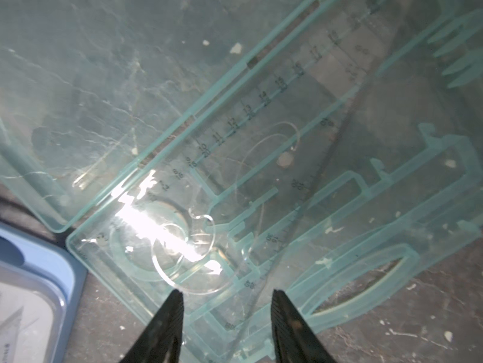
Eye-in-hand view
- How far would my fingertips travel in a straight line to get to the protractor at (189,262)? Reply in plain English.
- Around 5 centimetres, I'd say.
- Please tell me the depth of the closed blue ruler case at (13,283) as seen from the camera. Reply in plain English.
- Looks like 12 centimetres.
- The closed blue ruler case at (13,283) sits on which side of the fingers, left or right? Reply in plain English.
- Left, that's it.
